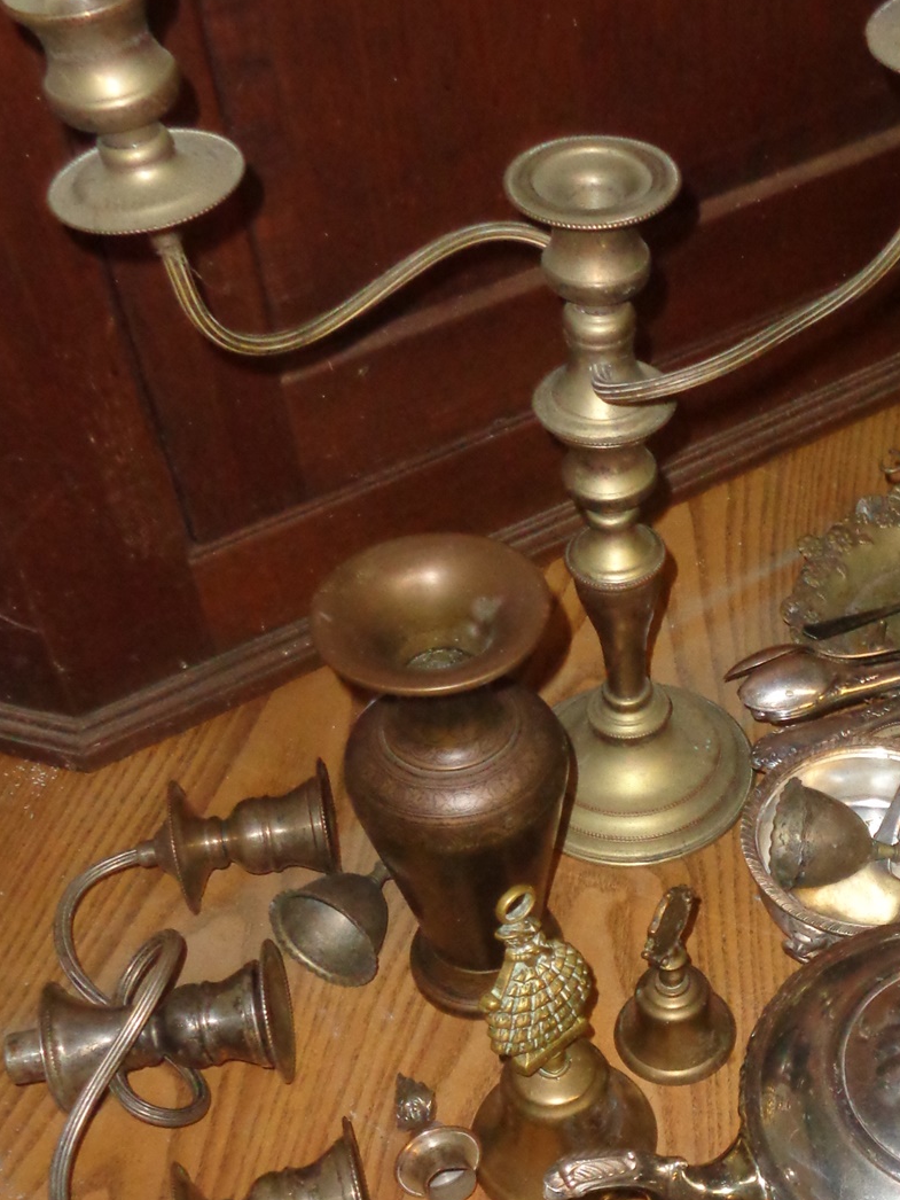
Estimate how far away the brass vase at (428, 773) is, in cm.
80.9
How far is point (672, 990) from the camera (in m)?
0.881
